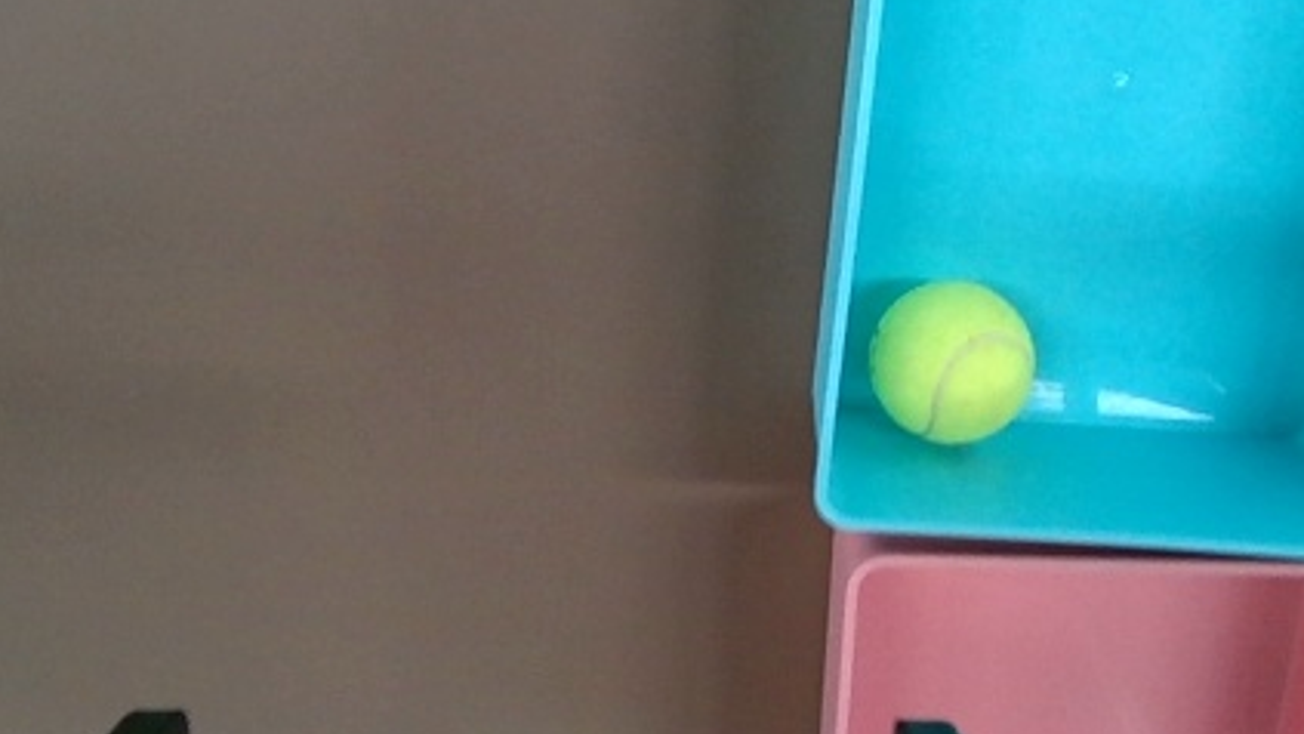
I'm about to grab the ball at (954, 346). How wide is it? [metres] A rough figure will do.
I'd estimate 0.06 metres.

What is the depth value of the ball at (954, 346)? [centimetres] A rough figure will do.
It's about 46 centimetres away.

